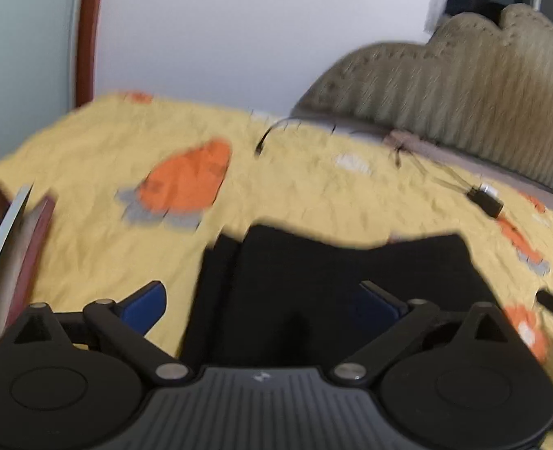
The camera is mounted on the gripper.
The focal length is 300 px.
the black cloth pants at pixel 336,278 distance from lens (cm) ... 22.7
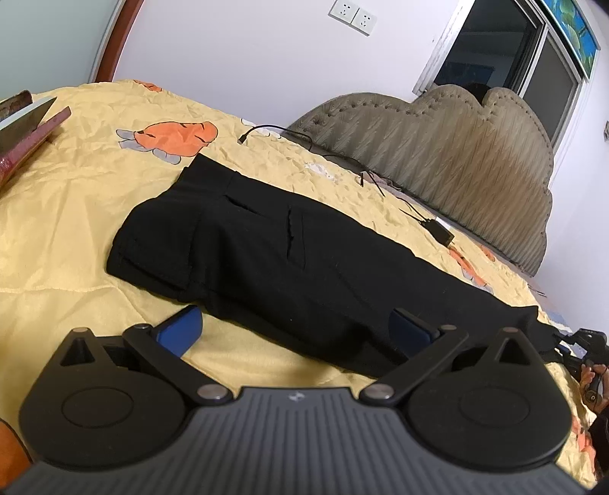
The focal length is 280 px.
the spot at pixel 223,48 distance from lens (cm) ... 83.0
